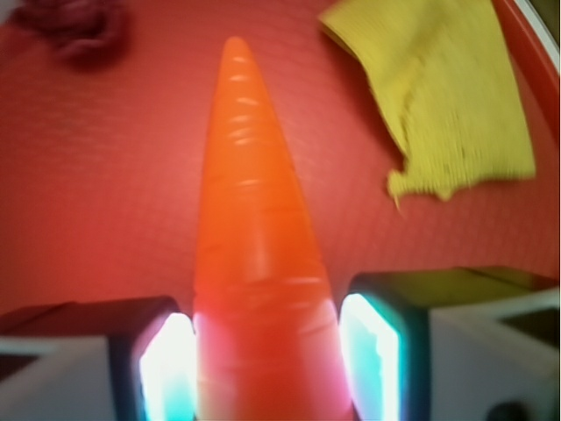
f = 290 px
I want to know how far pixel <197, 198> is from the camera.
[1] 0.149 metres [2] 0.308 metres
1
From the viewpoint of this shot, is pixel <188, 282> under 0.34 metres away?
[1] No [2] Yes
2
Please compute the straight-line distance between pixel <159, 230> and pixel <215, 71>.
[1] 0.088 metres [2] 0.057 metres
1
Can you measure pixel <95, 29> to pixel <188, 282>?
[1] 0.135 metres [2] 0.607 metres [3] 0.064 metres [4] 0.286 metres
1
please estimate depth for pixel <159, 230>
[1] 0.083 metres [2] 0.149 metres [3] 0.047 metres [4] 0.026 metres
2
